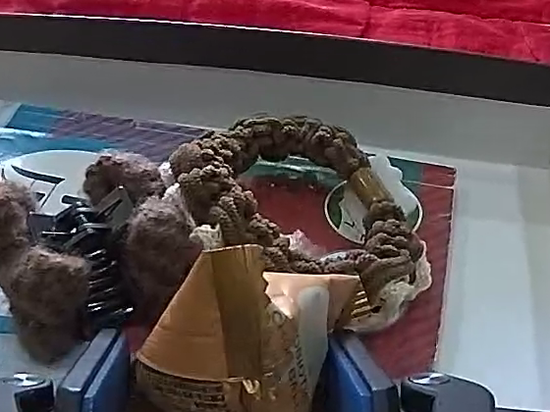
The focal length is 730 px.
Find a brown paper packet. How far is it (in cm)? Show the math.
Pixel: (231, 360)
Endpoints: (148, 338), (314, 396)
Apparent size = √((314 − 148)² + (396 − 338)²) = 176 px
Real size ≈ 3.1 cm
Depth = focal length × real size / apparent size = 730 × 3.1 / 176 = 12.9 cm
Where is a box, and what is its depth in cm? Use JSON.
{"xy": [547, 307], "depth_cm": 18.2}
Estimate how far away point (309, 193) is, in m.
0.216
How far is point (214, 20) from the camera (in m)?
0.326
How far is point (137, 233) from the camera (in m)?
0.172
